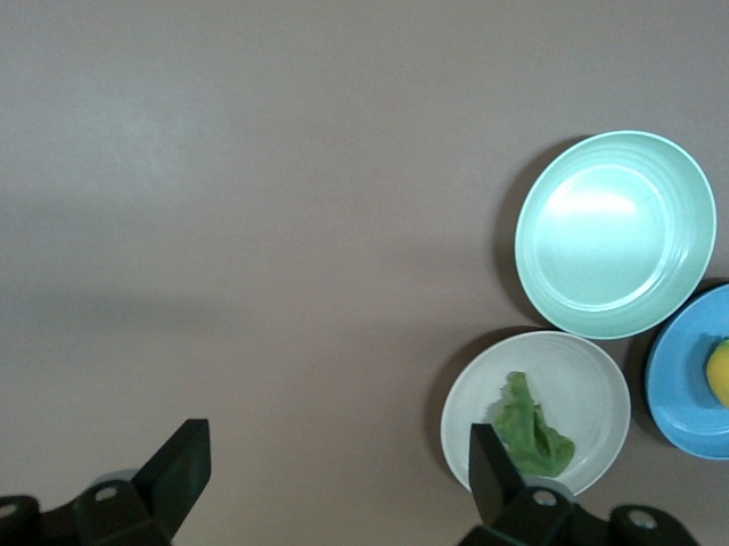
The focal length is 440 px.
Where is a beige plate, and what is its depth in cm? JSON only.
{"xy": [594, 383], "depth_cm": 45.8}
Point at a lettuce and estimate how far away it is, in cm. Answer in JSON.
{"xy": [532, 435], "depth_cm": 43.0}
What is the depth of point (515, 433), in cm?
43.6
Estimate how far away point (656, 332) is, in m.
0.464
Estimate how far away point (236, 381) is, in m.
0.442
